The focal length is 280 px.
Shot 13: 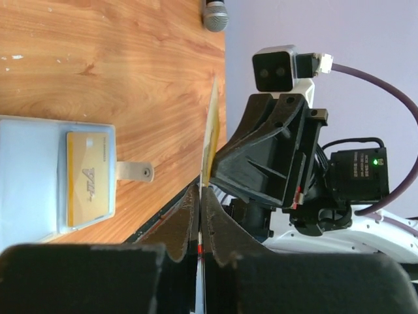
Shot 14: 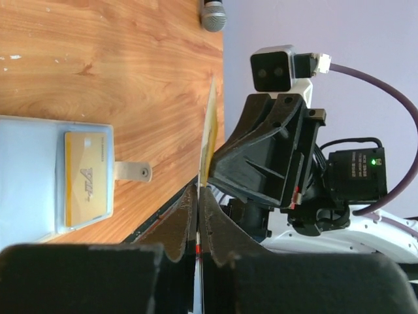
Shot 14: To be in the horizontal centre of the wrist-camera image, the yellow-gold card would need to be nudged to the right.
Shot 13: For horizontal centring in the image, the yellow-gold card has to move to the right.
